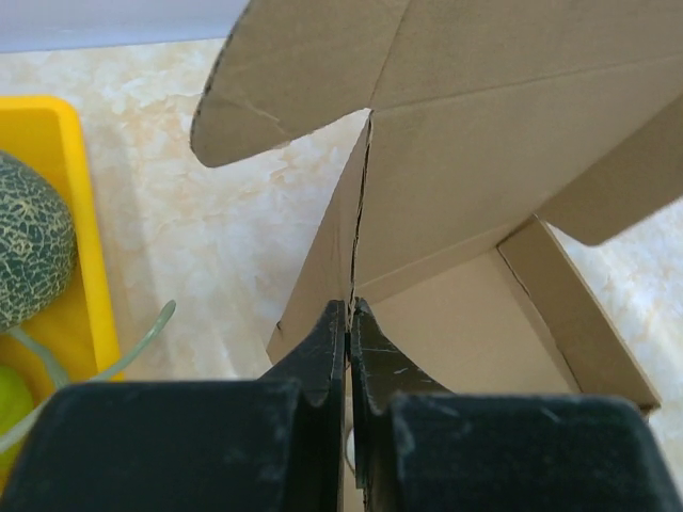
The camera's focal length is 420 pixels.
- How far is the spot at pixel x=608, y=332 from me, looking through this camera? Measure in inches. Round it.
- 14 in.
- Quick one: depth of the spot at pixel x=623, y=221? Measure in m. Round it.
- 0.31 m.
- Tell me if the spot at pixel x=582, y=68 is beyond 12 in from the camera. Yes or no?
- No.
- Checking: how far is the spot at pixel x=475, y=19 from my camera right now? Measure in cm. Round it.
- 11 cm.
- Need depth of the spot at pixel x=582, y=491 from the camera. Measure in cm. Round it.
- 3 cm.
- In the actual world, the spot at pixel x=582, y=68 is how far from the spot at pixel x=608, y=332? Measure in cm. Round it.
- 27 cm.
